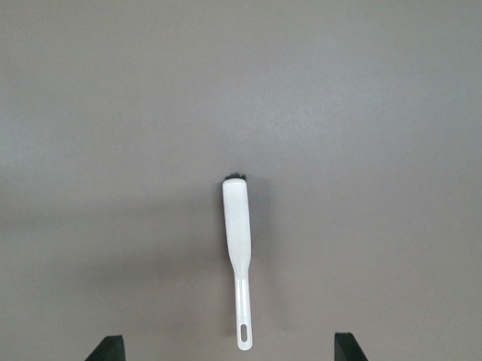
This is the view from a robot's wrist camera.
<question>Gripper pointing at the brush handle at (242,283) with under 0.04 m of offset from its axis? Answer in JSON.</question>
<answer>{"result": false}</answer>
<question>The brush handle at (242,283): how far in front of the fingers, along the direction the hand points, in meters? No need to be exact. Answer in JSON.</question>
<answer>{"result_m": 0.42}</answer>
